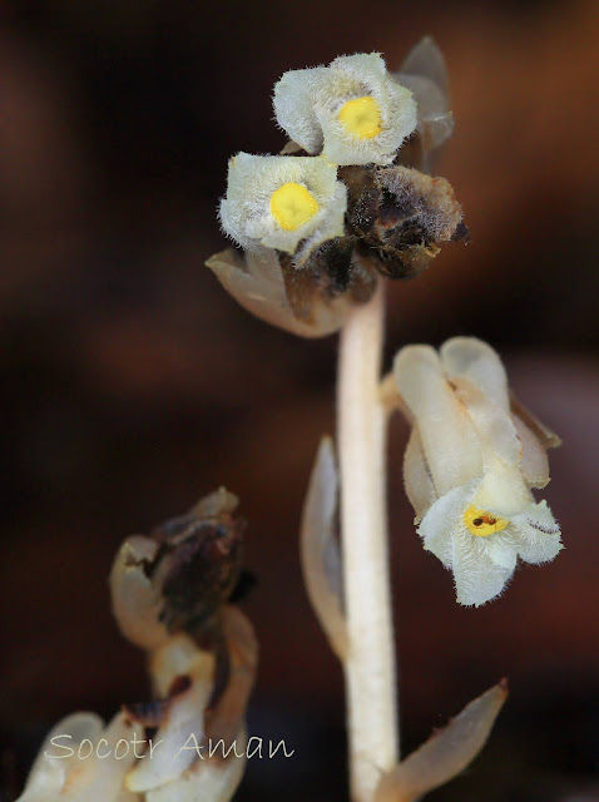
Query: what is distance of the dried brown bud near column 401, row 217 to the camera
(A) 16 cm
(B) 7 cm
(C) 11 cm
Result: C
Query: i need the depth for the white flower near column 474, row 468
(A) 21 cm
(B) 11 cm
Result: B
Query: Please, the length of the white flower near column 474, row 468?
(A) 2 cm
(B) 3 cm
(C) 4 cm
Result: A
